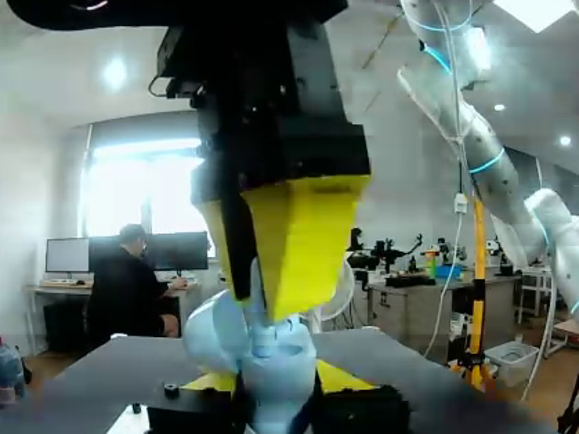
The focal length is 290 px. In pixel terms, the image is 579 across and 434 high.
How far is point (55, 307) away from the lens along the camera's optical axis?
2.04m

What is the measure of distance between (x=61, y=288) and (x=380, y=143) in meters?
3.35

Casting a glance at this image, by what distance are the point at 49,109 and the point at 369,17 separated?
122.94 inches

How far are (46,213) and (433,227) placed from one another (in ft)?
13.48

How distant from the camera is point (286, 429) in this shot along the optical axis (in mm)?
71

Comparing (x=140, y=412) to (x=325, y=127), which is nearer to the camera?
(x=325, y=127)

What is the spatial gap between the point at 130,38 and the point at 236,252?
95.11 inches

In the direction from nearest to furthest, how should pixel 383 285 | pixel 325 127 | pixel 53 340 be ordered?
pixel 325 127 < pixel 383 285 < pixel 53 340

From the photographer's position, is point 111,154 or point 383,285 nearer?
point 383,285

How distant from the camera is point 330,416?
58 mm

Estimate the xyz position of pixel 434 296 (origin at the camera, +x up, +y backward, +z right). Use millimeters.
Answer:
(-415, -1417, 805)

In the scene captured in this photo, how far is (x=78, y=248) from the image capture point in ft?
7.29

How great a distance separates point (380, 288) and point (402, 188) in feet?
5.34

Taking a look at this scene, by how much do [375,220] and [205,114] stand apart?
2.85 meters

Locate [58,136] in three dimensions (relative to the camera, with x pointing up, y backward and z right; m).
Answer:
(1.032, -2.468, -2.601)

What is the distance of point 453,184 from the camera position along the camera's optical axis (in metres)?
2.94

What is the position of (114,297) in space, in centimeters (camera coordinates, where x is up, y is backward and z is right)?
(-42.1, -134.2, -96.5)

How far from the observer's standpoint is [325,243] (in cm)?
6.6

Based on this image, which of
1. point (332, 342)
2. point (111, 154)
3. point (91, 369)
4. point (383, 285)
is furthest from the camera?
point (111, 154)

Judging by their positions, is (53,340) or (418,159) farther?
(418,159)

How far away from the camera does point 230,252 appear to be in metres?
0.09

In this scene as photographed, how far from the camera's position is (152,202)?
9.101ft

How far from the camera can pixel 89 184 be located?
2691mm
